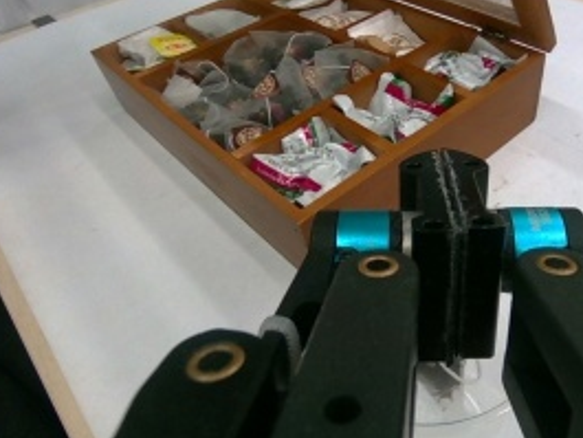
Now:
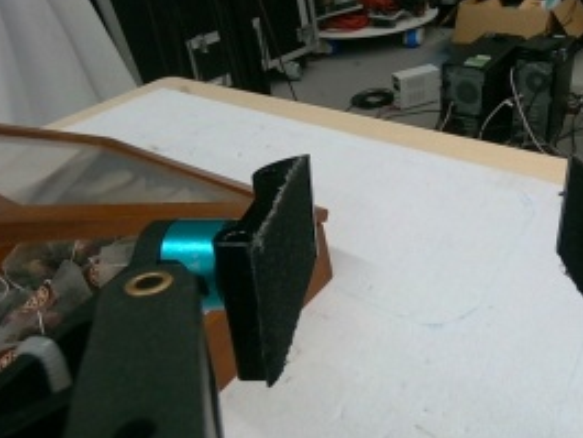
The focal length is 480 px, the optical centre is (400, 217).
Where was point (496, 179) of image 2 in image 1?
out of view
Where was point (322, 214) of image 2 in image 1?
[547, 43]
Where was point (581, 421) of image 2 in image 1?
out of view
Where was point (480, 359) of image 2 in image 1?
out of view
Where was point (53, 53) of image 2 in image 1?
out of view
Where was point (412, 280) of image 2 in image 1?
out of view
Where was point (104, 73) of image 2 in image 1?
out of view
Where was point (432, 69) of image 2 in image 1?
out of view
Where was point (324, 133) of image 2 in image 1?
out of view
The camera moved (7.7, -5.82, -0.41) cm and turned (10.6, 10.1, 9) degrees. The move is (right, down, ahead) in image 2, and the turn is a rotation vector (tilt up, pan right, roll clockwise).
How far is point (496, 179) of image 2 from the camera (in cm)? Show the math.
In image 1: out of view, so can't triangulate
Depth by eye ≈ 45.1 cm
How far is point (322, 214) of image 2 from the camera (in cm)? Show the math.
In image 1: (547, 43)
Lens distortion: small
With the camera's turn undone = (547, 43) rotated by (-10.6, -10.1, -9) degrees = (434, 129)
Shift in x = 434 − 322 = 112 px
Pixels from centre = 434 − 400 = 34 px
Depth = (focal length × move right − pixels from centre × move ahead) ÷ shift = (480 × 7.7 − 34 × (-0.41)) ÷ 112 = (3696 − (-13.94)) ÷ 112 = 3709.94 ÷ 112 = 33.1 cm
